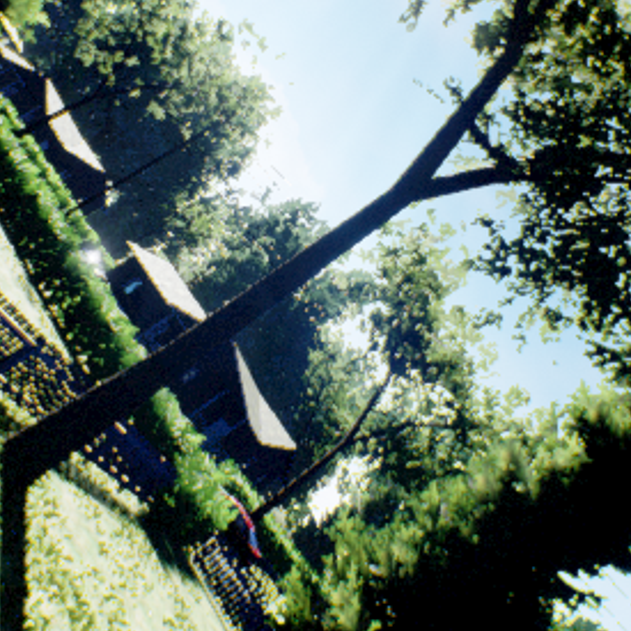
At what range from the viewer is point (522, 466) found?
74.5ft

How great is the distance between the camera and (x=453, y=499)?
22.7 m

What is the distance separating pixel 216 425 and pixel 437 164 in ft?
148

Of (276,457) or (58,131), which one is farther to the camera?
(58,131)

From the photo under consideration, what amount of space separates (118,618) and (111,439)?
16.7ft

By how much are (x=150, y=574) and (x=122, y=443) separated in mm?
2903

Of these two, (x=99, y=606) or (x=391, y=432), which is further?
(x=391, y=432)

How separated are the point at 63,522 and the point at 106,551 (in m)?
1.96

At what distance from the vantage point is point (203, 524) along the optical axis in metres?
23.4

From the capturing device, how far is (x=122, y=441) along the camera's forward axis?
17.8 m

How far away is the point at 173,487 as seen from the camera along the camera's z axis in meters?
21.4

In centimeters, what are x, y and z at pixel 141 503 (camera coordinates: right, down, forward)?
(-491, 504, 2139)

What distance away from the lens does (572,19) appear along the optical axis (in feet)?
52.7

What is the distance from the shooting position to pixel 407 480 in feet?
142

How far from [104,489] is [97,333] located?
10653 millimetres

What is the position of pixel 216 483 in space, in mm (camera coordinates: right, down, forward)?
(-3151, 5022, 24057)

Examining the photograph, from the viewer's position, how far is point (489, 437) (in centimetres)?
4534

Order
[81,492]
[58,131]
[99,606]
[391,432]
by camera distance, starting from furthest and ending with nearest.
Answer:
[58,131]
[391,432]
[81,492]
[99,606]

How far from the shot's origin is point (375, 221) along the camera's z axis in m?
13.5

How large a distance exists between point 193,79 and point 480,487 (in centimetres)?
4511

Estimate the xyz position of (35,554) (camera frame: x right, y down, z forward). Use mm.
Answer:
(-4002, 3280, 10964)

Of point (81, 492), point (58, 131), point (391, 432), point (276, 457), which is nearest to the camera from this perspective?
point (81, 492)
